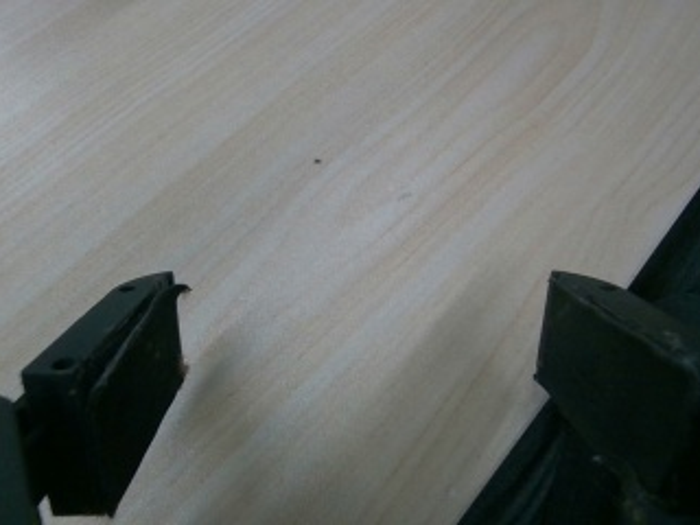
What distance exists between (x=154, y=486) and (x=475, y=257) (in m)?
0.094

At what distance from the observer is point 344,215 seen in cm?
12.9

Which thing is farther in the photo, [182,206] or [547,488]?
[182,206]

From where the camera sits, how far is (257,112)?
0.143 metres

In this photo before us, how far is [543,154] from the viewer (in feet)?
0.457

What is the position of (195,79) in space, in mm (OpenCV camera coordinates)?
(-49, -58, 148)

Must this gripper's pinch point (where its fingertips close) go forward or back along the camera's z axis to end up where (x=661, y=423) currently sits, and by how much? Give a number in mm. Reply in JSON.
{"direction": "back", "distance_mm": 47}

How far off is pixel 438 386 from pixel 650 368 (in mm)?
51

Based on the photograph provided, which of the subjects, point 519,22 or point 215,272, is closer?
point 215,272

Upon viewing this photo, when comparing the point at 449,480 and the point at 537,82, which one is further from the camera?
the point at 537,82

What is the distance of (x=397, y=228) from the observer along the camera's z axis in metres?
0.128

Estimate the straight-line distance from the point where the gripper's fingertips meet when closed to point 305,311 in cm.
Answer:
1.6

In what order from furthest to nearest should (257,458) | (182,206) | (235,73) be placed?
(235,73)
(182,206)
(257,458)

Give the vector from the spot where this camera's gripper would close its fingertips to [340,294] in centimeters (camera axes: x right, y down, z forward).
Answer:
(-0.6, 0.2, 0.7)

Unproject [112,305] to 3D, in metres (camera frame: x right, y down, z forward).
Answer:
(-0.040, 0.007, 0.076)

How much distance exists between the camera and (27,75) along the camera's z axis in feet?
0.481

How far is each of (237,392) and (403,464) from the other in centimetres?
4.1

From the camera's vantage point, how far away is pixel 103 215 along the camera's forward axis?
0.127 meters

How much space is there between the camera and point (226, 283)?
120 millimetres

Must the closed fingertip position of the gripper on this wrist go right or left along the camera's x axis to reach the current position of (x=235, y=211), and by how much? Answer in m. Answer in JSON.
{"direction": "left", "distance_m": 0.035}

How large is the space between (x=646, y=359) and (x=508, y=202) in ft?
0.232

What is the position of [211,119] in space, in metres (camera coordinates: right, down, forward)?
(-0.042, -0.044, 0.141)

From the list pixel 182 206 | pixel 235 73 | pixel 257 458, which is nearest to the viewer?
pixel 257 458

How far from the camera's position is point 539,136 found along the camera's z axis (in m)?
0.142

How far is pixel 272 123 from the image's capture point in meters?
0.141

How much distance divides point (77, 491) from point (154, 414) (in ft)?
0.059

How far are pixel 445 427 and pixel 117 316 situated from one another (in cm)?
7.4
